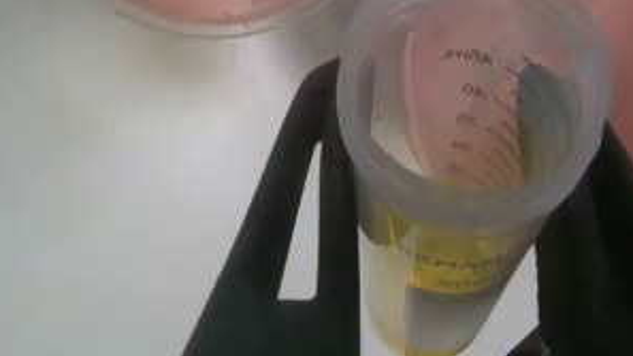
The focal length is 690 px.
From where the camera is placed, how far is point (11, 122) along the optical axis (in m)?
0.233

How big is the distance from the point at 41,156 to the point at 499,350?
24.1 cm

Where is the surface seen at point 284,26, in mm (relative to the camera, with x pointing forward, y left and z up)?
(253, 11, 56)

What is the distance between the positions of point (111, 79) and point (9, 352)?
0.344ft

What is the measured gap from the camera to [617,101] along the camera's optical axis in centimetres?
27.4

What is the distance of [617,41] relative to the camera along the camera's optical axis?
0.903 ft

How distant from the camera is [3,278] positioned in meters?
0.251

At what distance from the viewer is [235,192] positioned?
0.890 feet

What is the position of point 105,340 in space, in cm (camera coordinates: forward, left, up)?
(27.4, 7.8, -6.0)

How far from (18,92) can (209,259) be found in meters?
0.094

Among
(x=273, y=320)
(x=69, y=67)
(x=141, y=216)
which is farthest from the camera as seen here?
(x=141, y=216)

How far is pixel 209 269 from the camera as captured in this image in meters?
0.280

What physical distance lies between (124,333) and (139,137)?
78 mm

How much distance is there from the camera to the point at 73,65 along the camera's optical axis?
0.232 metres

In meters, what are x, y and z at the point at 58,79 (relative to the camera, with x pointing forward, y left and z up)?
(0.233, 0.084, 0.033)

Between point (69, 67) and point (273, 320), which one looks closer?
point (273, 320)

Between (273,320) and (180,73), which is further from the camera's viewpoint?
(180,73)

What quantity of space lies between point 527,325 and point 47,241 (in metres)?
0.237

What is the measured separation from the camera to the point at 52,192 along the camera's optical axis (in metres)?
0.246

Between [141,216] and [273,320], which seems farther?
[141,216]

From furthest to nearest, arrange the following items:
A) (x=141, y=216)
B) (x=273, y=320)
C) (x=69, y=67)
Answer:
(x=141, y=216) > (x=69, y=67) > (x=273, y=320)

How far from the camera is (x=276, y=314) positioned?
8.0 cm

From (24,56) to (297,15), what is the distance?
0.092m
